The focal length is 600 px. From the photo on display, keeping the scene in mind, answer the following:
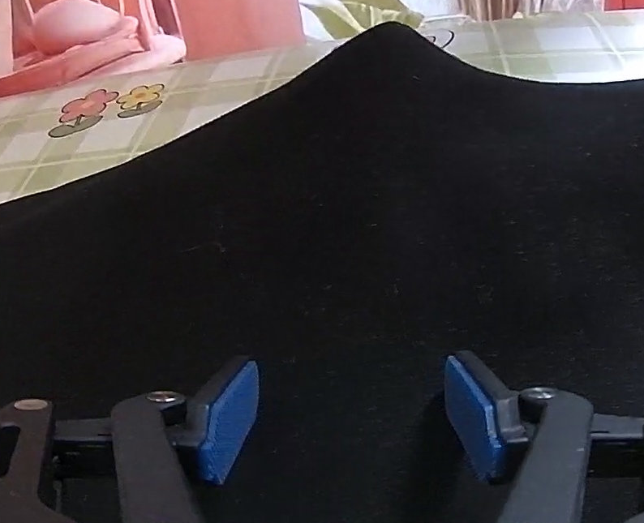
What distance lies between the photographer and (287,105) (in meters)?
0.222

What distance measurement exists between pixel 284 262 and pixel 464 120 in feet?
0.255

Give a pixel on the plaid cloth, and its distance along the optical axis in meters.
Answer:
[26,156], 0.325 meters

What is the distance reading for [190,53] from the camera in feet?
1.674

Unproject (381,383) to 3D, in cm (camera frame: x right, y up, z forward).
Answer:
(1.6, -3.3, 16.0)

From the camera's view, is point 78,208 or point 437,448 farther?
point 78,208

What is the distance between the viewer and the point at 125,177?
233mm

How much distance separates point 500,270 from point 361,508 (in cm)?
7.8

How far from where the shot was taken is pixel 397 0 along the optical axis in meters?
0.483

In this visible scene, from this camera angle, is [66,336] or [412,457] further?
[66,336]

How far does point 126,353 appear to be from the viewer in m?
0.183

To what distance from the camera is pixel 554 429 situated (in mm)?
81

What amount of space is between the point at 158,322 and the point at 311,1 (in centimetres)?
38.1

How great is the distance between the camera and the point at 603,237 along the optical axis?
0.168 meters

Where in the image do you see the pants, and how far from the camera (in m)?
(392, 213), 0.190 m

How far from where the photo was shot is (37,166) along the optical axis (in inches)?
12.38

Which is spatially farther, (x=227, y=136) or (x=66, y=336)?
(x=227, y=136)

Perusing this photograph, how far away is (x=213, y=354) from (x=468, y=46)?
23.4cm

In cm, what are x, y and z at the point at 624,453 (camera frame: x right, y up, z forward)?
(4.7, -3.1, 8.3)
